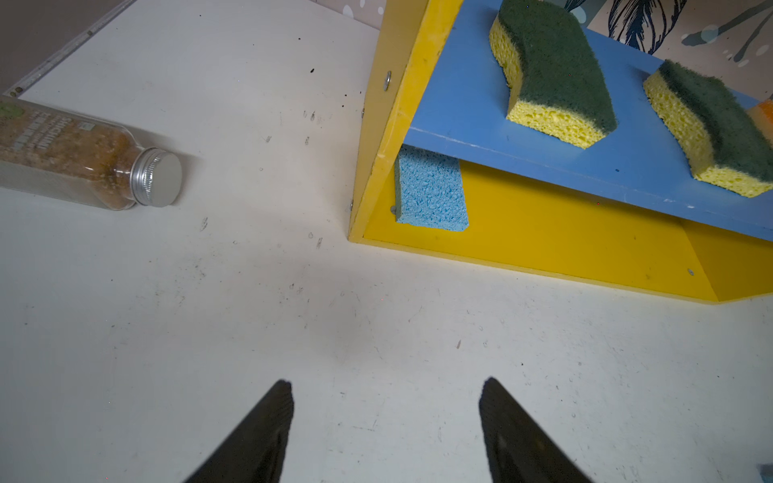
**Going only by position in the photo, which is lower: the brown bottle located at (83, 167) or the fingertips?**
the fingertips

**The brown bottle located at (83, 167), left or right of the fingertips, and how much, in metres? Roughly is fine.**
0.20m to the left

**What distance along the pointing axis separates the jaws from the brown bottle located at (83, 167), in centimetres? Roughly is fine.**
13cm

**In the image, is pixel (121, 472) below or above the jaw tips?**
below

